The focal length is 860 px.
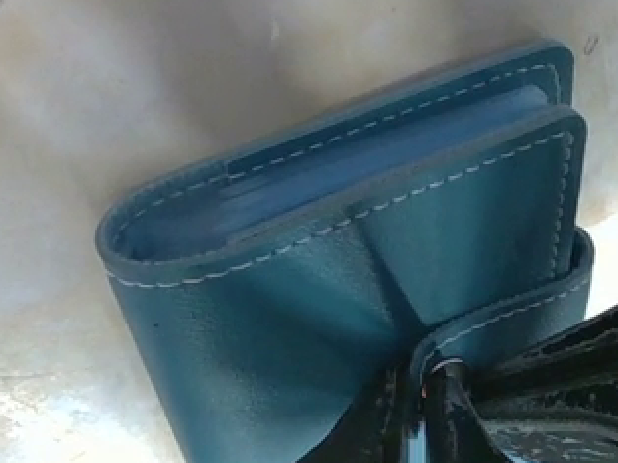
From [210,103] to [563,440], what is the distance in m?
0.075

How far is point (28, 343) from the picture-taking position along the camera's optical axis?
13.1 centimetres

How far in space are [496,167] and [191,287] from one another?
0.156 ft

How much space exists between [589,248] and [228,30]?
0.249ft

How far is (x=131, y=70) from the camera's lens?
11.3 cm

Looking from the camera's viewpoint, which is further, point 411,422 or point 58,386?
point 58,386

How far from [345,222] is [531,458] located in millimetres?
63

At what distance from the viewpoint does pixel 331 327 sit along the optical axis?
0.424ft

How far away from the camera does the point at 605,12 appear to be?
139mm

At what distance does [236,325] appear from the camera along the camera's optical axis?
0.395 feet

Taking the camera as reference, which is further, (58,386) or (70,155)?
(58,386)

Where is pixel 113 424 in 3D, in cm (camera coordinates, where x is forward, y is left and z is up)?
(14.7, 3.3, -3.3)

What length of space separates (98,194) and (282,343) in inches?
1.30

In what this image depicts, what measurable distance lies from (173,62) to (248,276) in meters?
0.029

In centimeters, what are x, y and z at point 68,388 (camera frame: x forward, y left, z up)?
(13.9, 3.8, -2.5)

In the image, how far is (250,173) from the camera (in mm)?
125

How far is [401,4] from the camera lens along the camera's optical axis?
0.123m

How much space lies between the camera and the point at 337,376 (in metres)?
0.136

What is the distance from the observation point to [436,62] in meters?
0.131

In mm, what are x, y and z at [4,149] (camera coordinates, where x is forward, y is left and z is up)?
(112, 37, 10)
